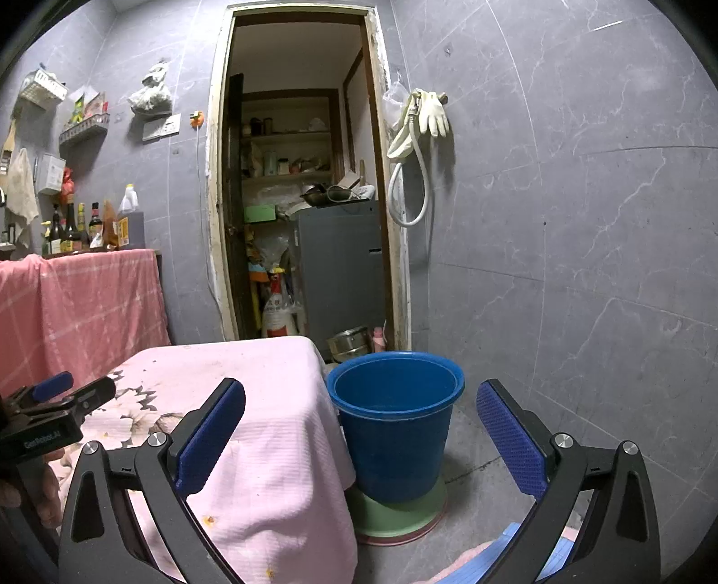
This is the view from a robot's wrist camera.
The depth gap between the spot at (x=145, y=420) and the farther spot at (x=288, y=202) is 1.83 meters.
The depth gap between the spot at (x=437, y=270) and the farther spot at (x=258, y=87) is 0.70 meters.
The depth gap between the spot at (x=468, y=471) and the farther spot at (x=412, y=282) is 0.47 meters.
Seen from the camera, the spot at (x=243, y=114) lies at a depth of 1.89 meters.
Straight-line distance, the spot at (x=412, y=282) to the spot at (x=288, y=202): 1.40 meters.
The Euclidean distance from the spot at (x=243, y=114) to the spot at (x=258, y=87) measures 0.28 meters.
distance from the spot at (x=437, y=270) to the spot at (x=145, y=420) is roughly 1.03 meters
